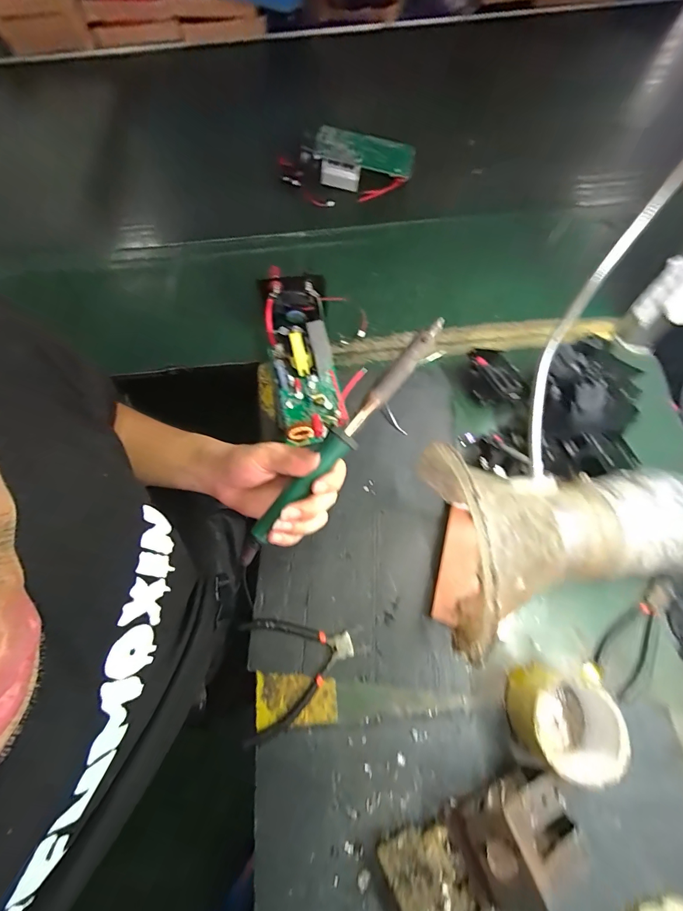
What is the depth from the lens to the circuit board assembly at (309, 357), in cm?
54.7
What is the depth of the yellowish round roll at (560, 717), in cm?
36.9
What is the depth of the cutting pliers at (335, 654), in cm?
42.0
